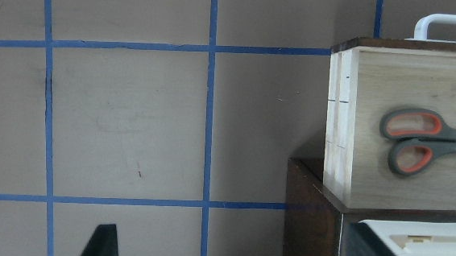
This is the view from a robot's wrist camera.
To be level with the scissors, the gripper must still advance 27.2 centimeters.
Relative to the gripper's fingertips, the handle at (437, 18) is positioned 24.2 centimeters right, 11.8 centimeters up and 25.2 centimeters forward.
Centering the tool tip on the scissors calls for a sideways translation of 24.9 centimeters right.
